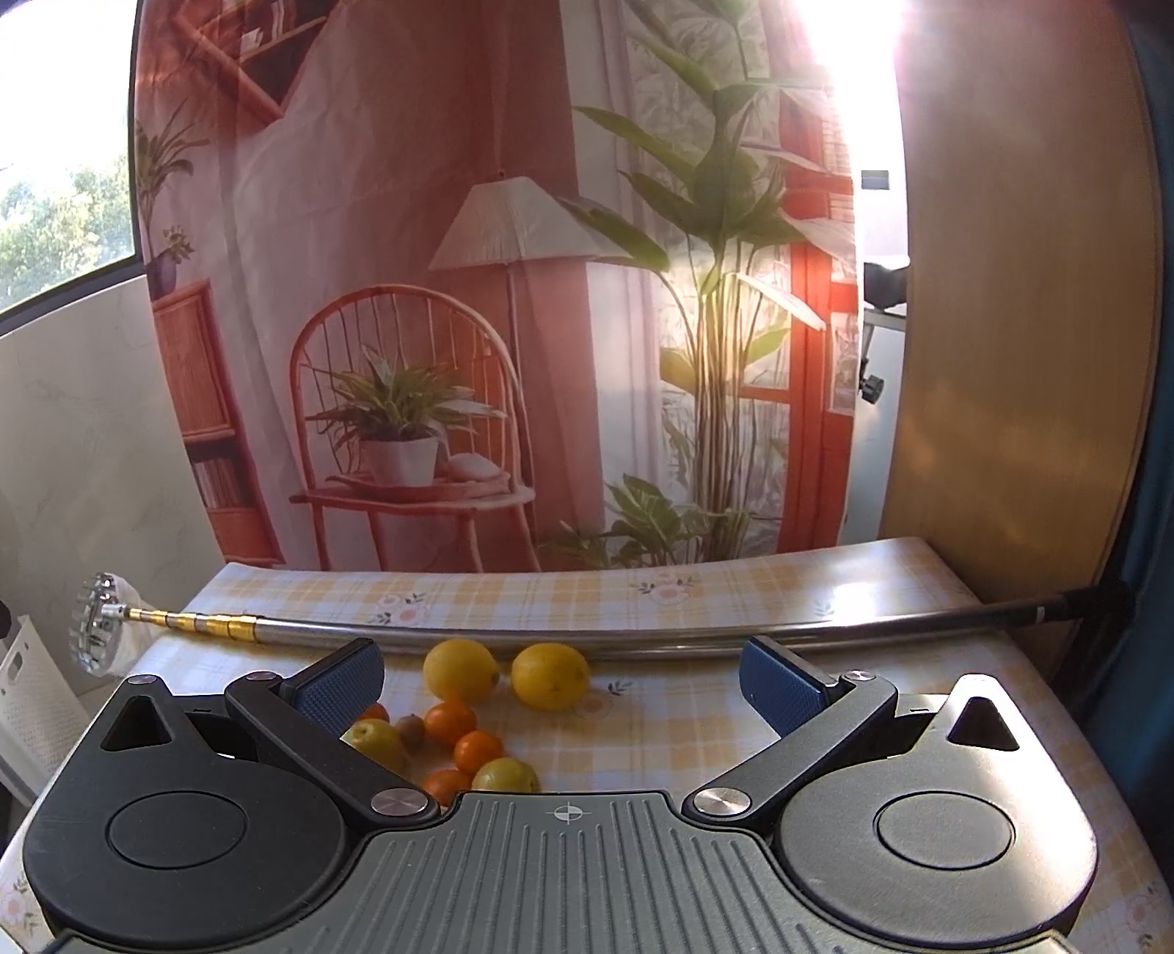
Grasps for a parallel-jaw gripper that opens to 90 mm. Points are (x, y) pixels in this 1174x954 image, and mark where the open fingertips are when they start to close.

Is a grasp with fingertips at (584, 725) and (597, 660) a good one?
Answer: No

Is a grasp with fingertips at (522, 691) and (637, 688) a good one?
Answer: No

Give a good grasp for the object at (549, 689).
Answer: [[495, 694], [610, 687]]

